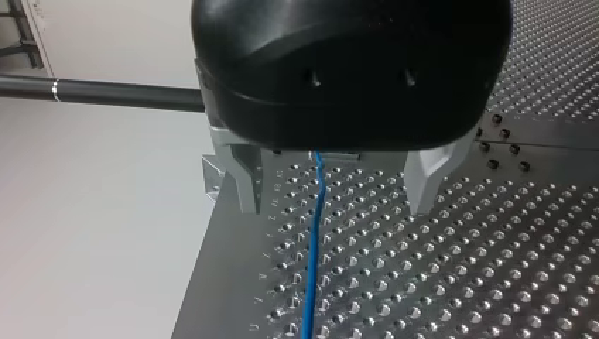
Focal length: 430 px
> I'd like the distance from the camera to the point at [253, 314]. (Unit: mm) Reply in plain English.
From the lens, the point at [253, 314] is about 278 millimetres away.
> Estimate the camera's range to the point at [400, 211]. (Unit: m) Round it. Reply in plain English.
The range from the camera to the point at [400, 211] is 0.36 metres.
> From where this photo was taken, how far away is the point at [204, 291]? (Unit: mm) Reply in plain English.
In camera coordinates, the point at [204, 291] has a depth of 290 millimetres.
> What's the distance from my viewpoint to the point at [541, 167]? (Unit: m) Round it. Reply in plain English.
The point at [541, 167] lies at roughly 0.42 metres from the camera.
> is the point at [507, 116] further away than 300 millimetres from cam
yes
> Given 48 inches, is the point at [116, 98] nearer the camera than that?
yes
